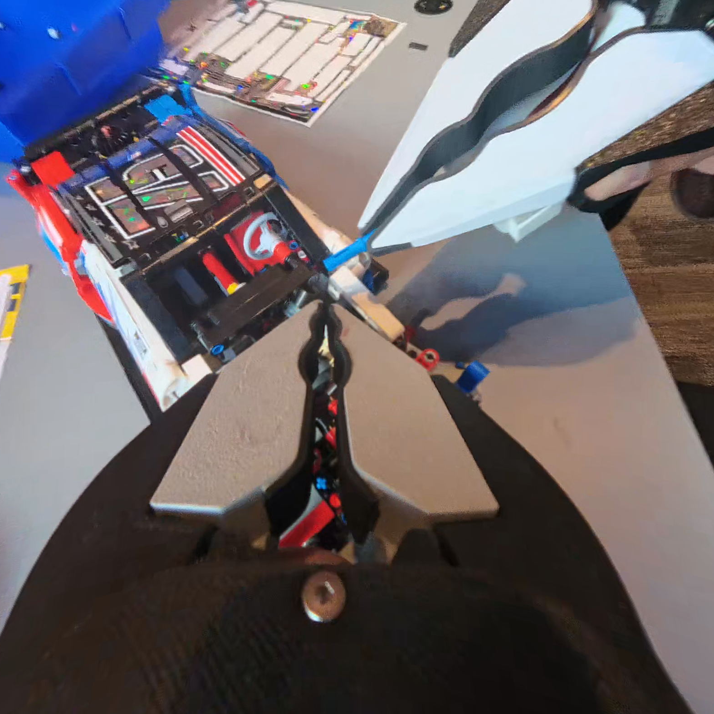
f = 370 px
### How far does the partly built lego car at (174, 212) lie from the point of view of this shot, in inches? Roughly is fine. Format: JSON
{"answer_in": 6}

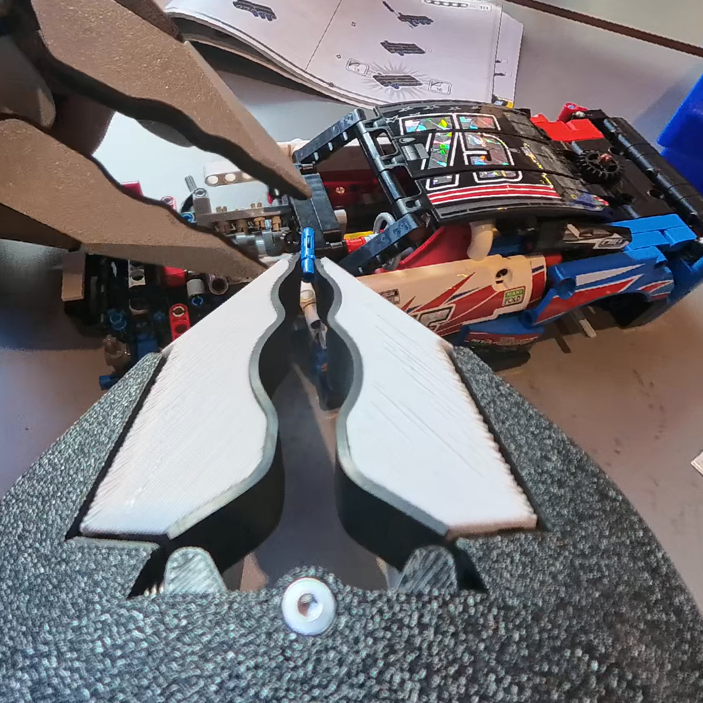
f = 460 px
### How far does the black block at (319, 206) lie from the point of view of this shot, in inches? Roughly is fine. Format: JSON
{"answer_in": 7}

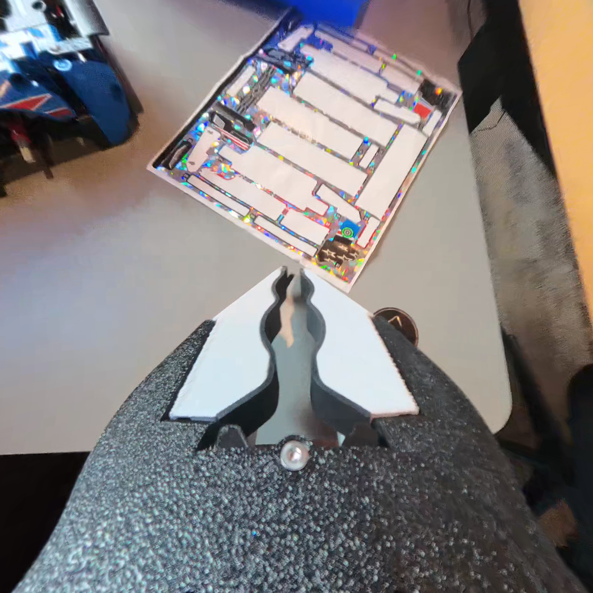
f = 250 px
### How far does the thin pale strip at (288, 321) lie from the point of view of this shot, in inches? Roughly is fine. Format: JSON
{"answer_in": 6}

